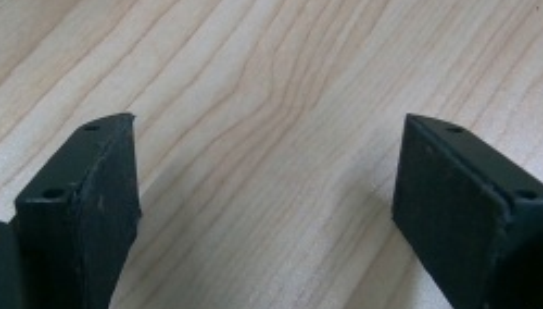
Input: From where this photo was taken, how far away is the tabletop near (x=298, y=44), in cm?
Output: 13.1 centimetres.
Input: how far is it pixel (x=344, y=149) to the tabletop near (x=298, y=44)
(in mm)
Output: Close to 33 millimetres.
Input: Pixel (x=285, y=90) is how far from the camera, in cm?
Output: Looks like 12.4 centimetres.
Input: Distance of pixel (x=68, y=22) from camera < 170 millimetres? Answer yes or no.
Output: yes
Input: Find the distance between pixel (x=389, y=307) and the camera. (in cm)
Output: I'd estimate 10.1 centimetres.
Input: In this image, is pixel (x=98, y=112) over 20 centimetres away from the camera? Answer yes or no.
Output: no
